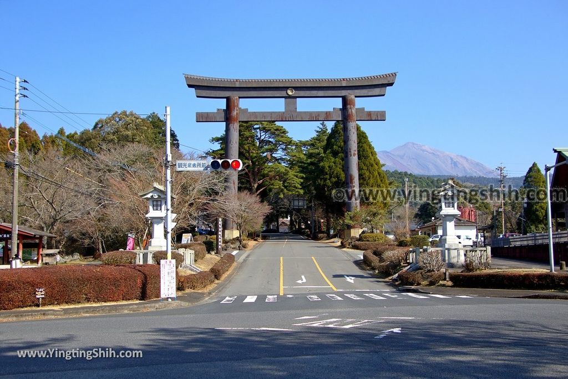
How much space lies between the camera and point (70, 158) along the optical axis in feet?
173

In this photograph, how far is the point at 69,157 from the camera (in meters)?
48.7

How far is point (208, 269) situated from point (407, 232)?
3197cm

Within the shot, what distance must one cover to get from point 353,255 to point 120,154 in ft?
80.1

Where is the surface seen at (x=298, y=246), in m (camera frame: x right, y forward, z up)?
(1.50, 55.62, -6.03)

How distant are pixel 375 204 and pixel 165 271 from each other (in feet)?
134

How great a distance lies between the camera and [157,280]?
22.0 meters

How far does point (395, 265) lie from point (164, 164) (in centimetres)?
1839

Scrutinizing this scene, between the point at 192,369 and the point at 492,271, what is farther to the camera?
the point at 492,271

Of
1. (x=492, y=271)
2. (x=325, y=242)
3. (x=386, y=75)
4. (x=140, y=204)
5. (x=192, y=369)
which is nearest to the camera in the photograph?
(x=192, y=369)

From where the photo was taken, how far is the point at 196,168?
66.3 feet

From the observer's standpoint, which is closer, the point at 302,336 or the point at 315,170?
the point at 302,336

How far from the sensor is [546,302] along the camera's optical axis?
18109 mm

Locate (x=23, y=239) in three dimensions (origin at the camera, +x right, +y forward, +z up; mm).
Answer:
(-16744, 33656, -3221)

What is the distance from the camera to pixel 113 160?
159ft

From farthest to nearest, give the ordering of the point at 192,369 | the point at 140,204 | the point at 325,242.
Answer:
1. the point at 325,242
2. the point at 140,204
3. the point at 192,369

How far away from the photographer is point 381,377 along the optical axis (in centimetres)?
684

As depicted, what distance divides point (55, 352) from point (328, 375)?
16.1 feet

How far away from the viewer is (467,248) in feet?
97.5

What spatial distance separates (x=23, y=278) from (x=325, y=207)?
5474cm

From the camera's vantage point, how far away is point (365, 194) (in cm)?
6109

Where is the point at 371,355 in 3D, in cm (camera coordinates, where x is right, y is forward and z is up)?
(137, 818, -259)

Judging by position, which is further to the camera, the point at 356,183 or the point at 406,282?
the point at 356,183
